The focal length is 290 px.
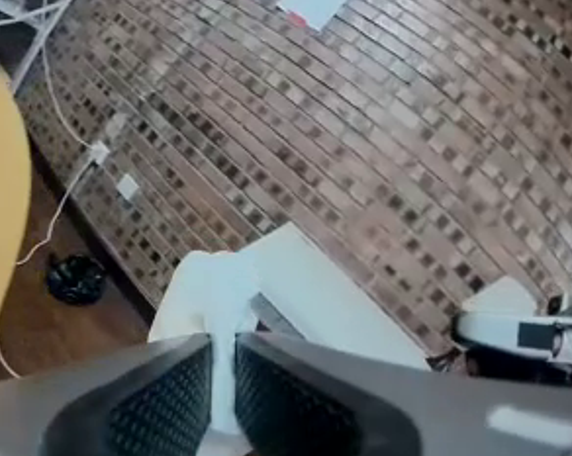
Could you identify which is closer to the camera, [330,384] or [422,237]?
[330,384]

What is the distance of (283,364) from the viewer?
0.305 ft

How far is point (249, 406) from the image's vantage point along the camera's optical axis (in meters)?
0.107

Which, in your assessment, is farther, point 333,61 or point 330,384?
point 333,61

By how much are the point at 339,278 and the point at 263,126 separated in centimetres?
58.9

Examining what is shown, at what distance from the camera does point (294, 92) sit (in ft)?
3.342

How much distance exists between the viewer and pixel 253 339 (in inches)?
4.36

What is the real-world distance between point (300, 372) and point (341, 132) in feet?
3.329

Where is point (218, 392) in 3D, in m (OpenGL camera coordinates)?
(-0.025, -0.067, -0.112)

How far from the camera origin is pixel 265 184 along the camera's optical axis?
1.062 meters

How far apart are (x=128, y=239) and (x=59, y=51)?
1180 millimetres

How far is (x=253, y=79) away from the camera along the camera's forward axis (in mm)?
1032

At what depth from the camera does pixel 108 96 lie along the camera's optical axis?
1120mm

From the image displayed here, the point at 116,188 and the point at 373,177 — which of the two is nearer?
the point at 373,177

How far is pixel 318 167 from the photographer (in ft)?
3.392

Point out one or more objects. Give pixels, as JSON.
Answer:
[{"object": "tissue", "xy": [208, 314]}]

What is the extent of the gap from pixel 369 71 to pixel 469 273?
77.1 centimetres

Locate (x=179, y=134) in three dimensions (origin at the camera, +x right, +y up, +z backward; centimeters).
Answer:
(-41.9, 37.6, -108.8)
